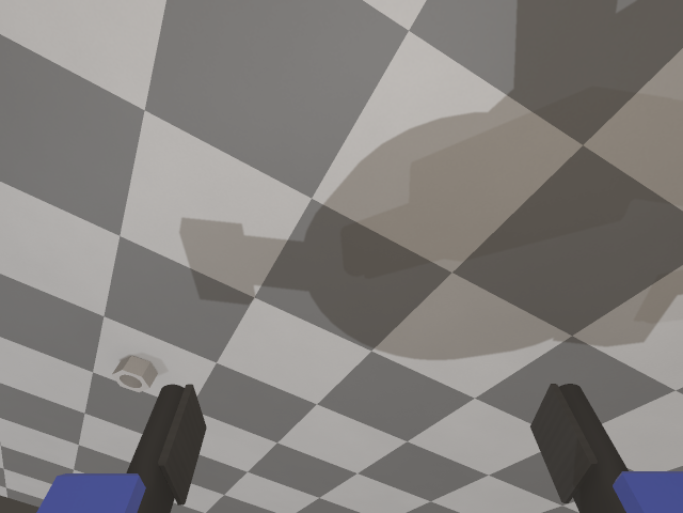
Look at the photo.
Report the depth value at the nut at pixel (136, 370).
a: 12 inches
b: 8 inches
b

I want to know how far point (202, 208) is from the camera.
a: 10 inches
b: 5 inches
b

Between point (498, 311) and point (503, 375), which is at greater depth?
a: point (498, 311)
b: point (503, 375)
b

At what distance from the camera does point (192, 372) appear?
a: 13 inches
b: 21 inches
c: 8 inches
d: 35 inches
c

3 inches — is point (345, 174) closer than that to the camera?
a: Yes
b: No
b

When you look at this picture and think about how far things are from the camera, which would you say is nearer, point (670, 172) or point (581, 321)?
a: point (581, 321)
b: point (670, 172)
b

